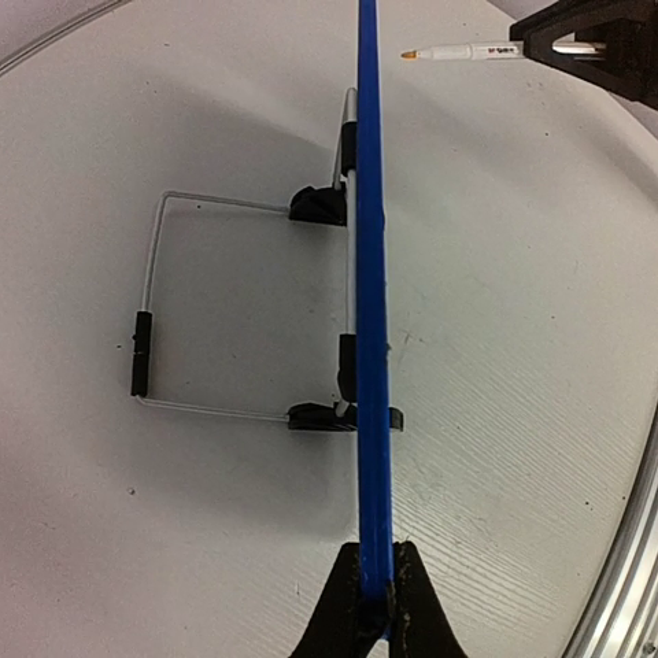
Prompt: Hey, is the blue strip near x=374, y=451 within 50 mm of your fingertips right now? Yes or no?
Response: Yes

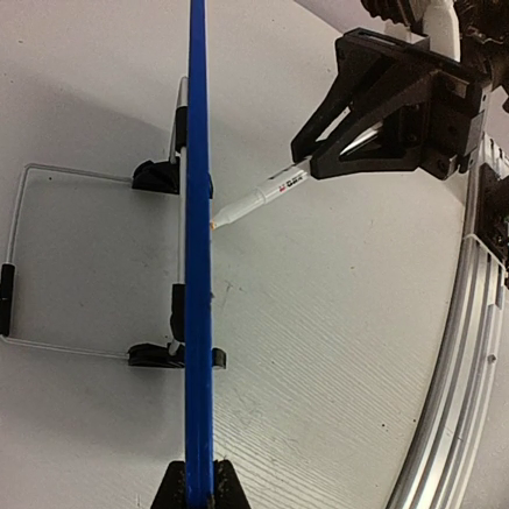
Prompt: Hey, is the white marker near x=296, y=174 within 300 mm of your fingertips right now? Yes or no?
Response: Yes

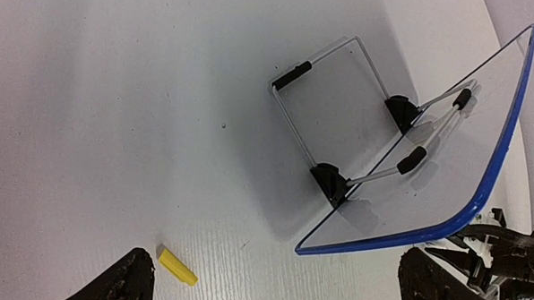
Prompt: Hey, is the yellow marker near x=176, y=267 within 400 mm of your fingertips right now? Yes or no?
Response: Yes

